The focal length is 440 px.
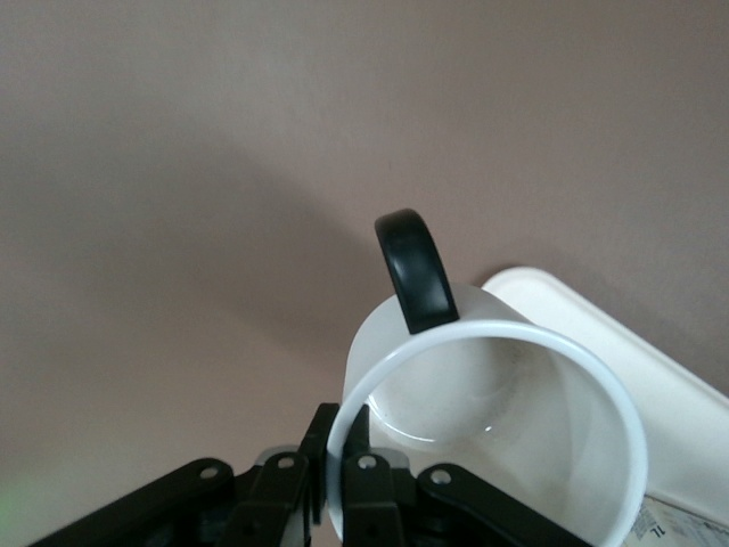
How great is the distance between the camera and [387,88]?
32.1cm

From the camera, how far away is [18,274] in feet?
1.272

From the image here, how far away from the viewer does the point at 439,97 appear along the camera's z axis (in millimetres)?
316

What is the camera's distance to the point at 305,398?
35.5 cm

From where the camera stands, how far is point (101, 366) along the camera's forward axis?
38.3cm

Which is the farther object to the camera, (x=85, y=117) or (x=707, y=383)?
(x=85, y=117)

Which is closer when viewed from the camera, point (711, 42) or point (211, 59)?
point (711, 42)

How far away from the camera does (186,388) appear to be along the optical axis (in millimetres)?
371

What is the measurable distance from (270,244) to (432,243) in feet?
0.774

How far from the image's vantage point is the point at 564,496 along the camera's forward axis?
0.517 ft

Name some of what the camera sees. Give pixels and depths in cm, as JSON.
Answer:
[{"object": "black handle", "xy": [412, 268], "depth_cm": 12.9}]

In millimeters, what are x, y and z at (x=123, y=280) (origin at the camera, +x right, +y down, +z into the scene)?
(-207, 2, 371)

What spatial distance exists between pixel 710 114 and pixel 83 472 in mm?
571

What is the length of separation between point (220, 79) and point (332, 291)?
0.186m

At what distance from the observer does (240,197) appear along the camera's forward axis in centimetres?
34.7

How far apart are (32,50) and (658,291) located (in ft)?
1.717

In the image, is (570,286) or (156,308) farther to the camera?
(156,308)

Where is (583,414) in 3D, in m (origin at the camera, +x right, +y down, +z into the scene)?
(0.078, 0.049, 0.159)
